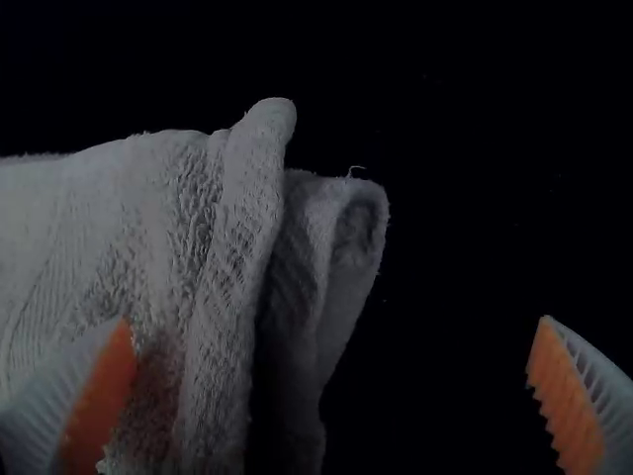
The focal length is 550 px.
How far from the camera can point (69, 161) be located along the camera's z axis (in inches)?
5.78
